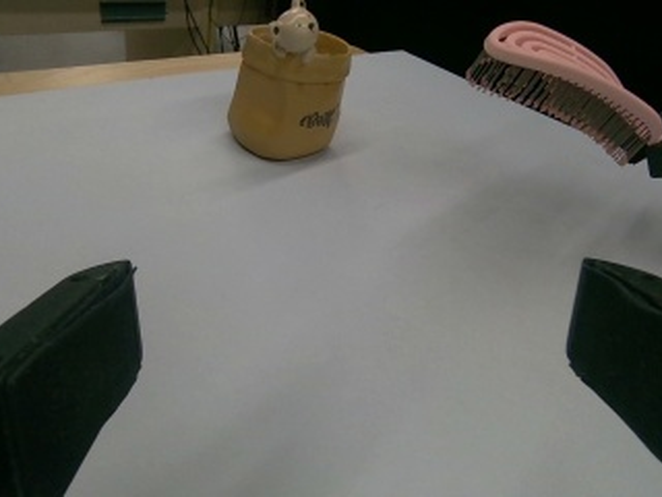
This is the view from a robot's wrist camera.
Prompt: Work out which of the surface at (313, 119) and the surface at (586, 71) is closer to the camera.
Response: surface at (586, 71)

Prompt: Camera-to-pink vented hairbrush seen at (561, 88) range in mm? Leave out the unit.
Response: 264

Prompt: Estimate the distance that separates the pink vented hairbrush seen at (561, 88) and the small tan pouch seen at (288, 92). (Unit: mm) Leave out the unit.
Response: 165

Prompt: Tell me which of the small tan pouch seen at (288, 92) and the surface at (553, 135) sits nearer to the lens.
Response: small tan pouch seen at (288, 92)

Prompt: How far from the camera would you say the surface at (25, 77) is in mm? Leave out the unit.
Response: 393

